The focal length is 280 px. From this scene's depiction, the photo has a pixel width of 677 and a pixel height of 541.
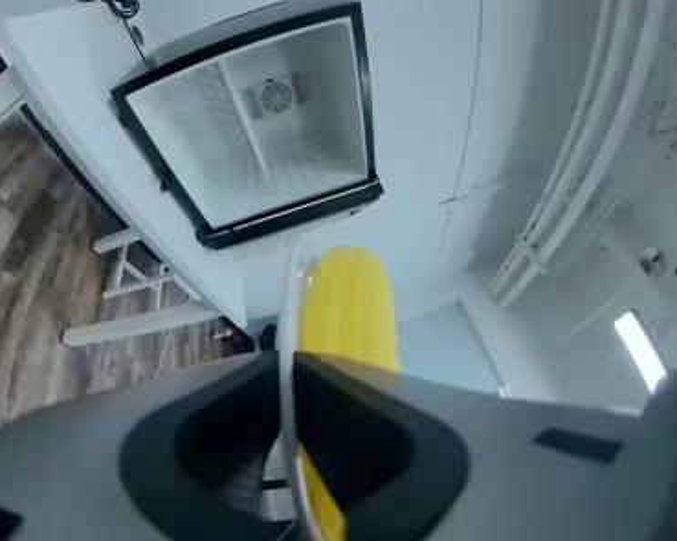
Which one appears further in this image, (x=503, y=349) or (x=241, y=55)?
(x=503, y=349)

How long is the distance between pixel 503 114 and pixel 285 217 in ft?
5.55

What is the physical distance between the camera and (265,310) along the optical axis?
7.986ft

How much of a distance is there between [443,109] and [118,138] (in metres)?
1.53

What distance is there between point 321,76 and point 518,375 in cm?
310.2

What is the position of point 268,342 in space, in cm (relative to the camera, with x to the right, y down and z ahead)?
(-57.1, 61.6, 229.4)

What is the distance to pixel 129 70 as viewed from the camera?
1.282 ft

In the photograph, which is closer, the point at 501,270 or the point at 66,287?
the point at 66,287

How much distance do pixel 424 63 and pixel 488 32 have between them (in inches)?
16.52

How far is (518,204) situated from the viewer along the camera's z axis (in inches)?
96.06

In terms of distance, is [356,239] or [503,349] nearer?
[356,239]

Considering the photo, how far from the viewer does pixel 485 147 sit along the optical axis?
5.544ft

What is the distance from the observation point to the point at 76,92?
0.810 feet

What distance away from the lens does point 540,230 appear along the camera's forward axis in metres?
2.00

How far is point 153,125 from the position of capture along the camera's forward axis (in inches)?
15.51

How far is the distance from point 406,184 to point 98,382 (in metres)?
1.93

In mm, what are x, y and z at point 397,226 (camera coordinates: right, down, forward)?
(442, -320, 2059)

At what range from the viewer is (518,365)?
8.581 feet

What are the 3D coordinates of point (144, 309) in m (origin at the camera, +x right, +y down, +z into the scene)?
(-1.033, 0.247, 1.286)

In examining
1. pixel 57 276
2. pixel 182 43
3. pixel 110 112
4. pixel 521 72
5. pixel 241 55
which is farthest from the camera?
pixel 521 72

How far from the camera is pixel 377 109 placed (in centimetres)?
121.7

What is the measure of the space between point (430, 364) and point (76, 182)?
3.17 meters

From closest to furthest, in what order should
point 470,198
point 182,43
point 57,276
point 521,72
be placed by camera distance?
point 182,43
point 57,276
point 521,72
point 470,198
